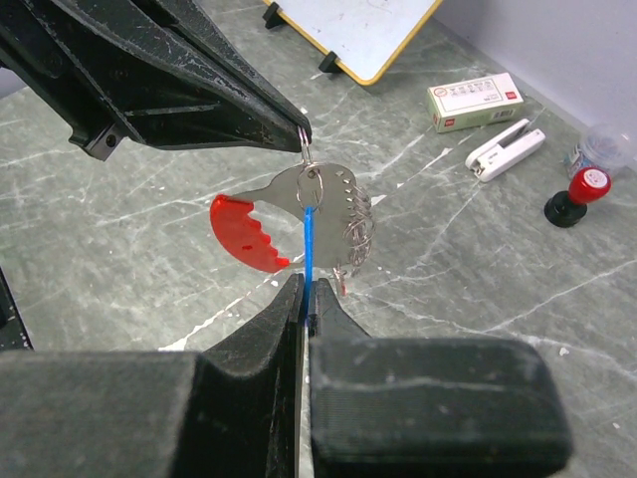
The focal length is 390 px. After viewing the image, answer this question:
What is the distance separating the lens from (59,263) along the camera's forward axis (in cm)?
47.1

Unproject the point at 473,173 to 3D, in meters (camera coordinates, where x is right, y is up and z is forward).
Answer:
(0.190, 0.081, 0.504)

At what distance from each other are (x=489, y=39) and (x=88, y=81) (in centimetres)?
61.1

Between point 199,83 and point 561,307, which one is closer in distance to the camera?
point 199,83

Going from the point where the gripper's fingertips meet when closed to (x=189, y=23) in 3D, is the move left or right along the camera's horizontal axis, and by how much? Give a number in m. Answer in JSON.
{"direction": "left", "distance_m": 0.050}

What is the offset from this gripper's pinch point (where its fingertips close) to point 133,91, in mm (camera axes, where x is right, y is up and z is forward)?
(-80, 80, 19)

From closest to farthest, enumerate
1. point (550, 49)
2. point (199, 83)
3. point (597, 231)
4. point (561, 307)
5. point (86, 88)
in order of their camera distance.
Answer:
point (199, 83)
point (86, 88)
point (561, 307)
point (597, 231)
point (550, 49)

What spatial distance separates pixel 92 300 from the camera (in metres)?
0.45

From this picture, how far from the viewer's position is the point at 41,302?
1.477 ft

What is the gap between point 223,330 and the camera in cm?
42.8

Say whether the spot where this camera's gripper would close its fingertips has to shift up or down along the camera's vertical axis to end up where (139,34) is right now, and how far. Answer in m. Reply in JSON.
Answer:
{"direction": "up", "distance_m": 0.090}

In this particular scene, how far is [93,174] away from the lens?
527mm

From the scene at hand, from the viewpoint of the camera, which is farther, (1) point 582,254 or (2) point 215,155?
(2) point 215,155

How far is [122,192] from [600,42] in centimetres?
63.1

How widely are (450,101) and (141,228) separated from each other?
0.43m

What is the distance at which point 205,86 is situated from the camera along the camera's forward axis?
15.3 centimetres

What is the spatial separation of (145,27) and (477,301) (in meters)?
0.40

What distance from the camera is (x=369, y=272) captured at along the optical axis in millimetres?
450

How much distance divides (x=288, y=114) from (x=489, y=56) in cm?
56.4

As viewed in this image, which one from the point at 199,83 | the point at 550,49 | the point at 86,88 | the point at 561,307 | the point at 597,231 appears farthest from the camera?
the point at 550,49

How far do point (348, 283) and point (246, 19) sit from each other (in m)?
0.50

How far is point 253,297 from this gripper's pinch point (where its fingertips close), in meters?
0.31

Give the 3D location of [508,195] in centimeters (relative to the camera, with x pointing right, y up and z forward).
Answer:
(22.8, 5.1, 48.7)

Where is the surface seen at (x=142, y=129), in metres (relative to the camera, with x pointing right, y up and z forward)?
(-0.085, 0.050, 0.181)

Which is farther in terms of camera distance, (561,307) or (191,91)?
(561,307)

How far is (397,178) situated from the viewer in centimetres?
50.4

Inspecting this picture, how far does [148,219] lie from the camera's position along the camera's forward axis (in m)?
0.49
